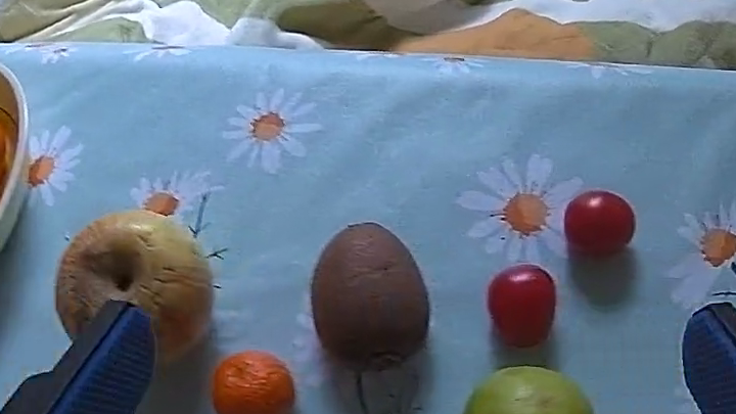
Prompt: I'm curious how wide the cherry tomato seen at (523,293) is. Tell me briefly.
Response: In reality, the cherry tomato seen at (523,293) is 1.1 in wide.

